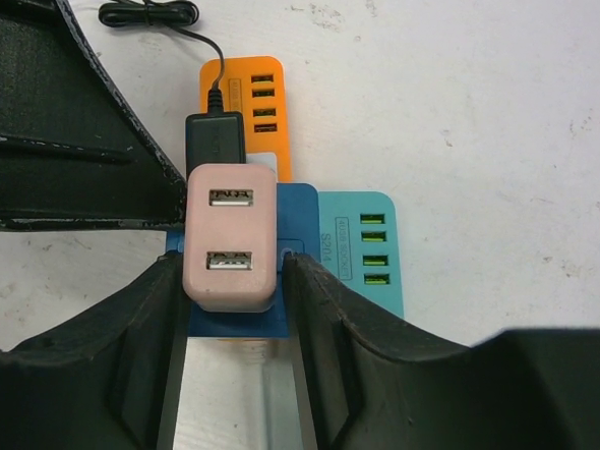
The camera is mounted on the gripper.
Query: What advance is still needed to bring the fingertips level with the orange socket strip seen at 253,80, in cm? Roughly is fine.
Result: 14 centimetres.
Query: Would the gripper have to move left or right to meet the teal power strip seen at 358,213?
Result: Right.
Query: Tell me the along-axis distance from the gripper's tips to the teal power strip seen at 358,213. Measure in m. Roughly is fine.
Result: 0.06 metres.
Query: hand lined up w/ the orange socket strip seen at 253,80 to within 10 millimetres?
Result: No.
